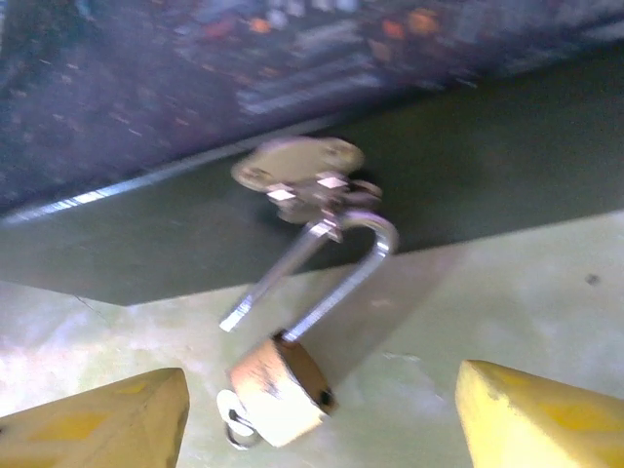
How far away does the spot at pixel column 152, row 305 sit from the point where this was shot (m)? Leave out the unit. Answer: 0.164
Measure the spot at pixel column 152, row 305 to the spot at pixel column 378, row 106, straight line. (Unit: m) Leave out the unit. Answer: 0.141
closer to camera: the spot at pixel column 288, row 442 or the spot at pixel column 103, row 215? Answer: spot at pixel column 103, row 215
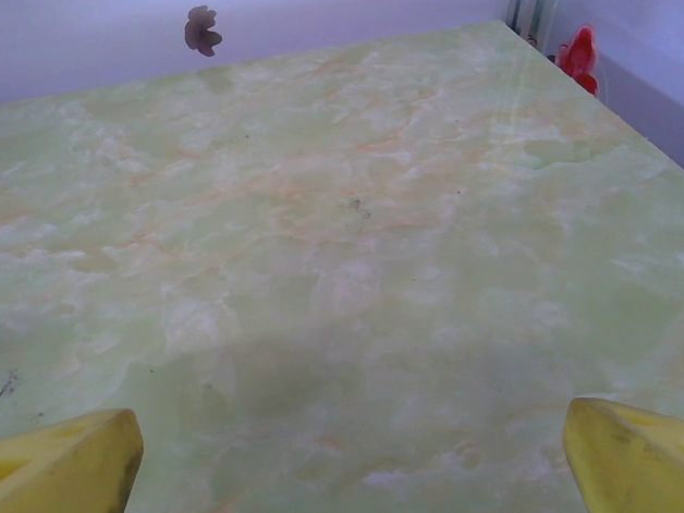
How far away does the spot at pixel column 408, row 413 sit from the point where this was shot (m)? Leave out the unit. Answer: 0.161
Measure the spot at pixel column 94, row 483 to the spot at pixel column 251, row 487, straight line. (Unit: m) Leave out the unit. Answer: 0.081
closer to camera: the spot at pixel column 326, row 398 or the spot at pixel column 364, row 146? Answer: spot at pixel column 326, row 398
